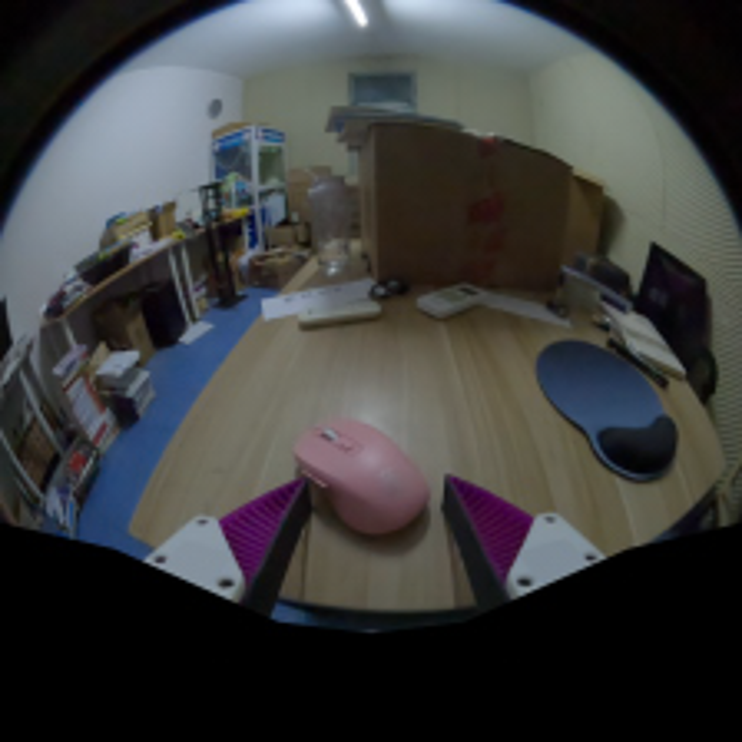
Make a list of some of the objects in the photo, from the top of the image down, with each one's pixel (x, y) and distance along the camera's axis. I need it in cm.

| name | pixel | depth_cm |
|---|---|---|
| large cardboard box | [299, 180] | 265.6 |
| large cardboard box | [587, 197] | 134.9 |
| clear plastic bottle | [329, 200] | 50.4 |
| large cardboard box | [438, 203] | 43.1 |
| large cardboard box | [163, 220] | 166.4 |
| white paper sheet | [329, 296] | 49.2 |
| white power strip | [359, 309] | 41.4 |
| white paper sheet | [531, 309] | 45.4 |
| pink computer mouse | [369, 481] | 16.5 |

